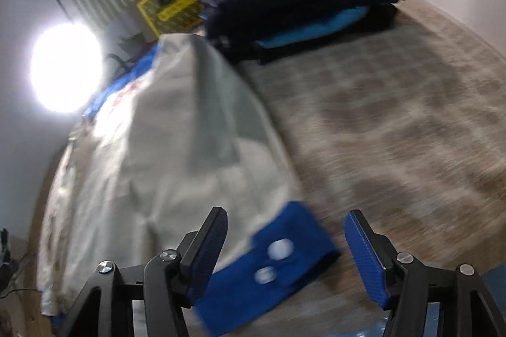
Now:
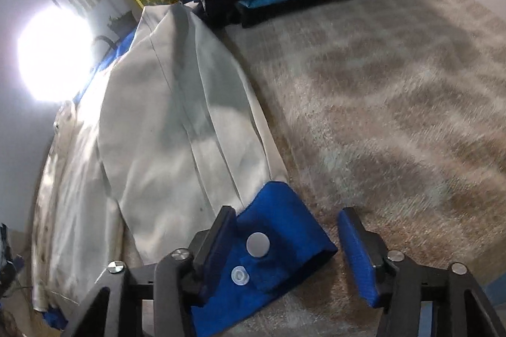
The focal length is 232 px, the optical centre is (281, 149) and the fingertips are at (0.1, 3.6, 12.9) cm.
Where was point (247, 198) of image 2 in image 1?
[271, 215]
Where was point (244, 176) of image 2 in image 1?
[268, 198]
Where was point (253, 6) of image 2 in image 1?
[269, 47]
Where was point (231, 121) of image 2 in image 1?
[254, 152]
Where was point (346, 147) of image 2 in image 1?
[349, 174]
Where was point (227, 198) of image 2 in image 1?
[251, 215]
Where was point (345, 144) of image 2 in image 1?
[348, 172]
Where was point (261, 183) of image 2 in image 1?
[283, 202]
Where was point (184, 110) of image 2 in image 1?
[208, 139]
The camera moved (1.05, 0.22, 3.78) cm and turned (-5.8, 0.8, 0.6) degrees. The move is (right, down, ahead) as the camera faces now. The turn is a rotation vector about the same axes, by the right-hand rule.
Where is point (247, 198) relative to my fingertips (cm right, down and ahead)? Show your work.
Same point in image 1: (271, 215)
Lens distortion: small
With the camera's turn undone = (271, 215) rotated by (5.8, -0.8, -0.6) degrees = (269, 190)
Shift in x = 269 − 247 = 22 px
Pixels from centre = 269 − 281 = -12 px
Depth = (focal length × move right − pixels from centre × move ahead) / shift = (232 × 1.05 − (-12) × 3.78) / 22 = (243.6 − (-45.36)) / 22 = 288.96 / 22 = 13.1 cm
Right of the camera ≈ -2.0 cm
Down from the camera ≈ 2.9 cm
Offset = (right, down, depth) − fingertips = (-2.0, 2.9, 13.1) − (0.1, 3.6, 12.9) = (-2.1, -0.7, 0.2) cm
Between the fingers? maybe
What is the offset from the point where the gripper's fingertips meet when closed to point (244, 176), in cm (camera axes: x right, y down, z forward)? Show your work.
Same point in image 1: (268, 198)
Lens distortion: small
With the camera's turn undone = (268, 198) rotated by (5.8, -0.8, -0.6) degrees = (265, 174)
Shift in x = 265 − 244 = 21 px
Pixels from centre = 265 − 281 = -16 px
Depth = (focal length × move right − pixels from centre × move ahead) / shift = (232 × 1.05 − (-16) × 3.78) / 21 = (243.6 − (-60.48)) / 21 = 304.08 / 21 = 14.5 cm
Right of the camera = (x − centre x) × depth / focal length = (244 − 281) × 14.5 / 232 = -2.3 cm
Down from the camera = (y − centre y) × depth / focal length = (176 − 149) × 14.5 / 232 = 1.7 cm
Offset = (right, down, depth) − fingertips = (-2.3, 1.7, 14.5) − (0.1, 3.6, 12.9) = (-2.4, -1.9, 1.6) cm
Between the fingers? no
